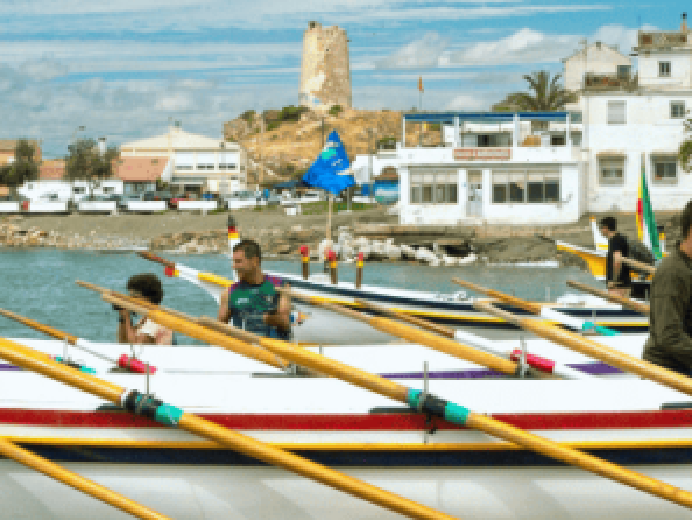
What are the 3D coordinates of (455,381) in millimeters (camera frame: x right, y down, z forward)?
(685, 742, 8831)

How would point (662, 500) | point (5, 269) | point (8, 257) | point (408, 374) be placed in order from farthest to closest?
point (8, 257) → point (5, 269) → point (408, 374) → point (662, 500)

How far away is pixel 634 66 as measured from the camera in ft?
236

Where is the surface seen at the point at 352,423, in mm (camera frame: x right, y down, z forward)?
(43, 819, 7274)

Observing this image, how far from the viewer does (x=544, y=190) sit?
6324 cm

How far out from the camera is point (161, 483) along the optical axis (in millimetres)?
7426

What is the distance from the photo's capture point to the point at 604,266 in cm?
2441

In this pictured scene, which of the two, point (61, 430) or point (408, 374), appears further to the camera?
point (408, 374)

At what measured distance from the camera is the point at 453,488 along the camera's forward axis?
7.24m

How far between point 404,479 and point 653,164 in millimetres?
58341

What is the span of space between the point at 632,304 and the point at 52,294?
33167mm

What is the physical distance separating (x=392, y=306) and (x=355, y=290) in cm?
56

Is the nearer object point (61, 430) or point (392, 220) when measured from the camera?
point (61, 430)

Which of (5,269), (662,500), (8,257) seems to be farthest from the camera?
(8,257)

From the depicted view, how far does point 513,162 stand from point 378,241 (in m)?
7.33

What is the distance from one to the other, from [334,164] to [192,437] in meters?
25.7

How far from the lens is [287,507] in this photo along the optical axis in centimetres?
742

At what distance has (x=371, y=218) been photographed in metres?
71.5

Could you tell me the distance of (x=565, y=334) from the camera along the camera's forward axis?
8.10 metres

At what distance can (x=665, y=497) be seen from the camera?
269 inches

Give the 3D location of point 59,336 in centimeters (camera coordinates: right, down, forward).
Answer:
(-233, 61, 1182)

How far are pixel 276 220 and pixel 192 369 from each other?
223 ft
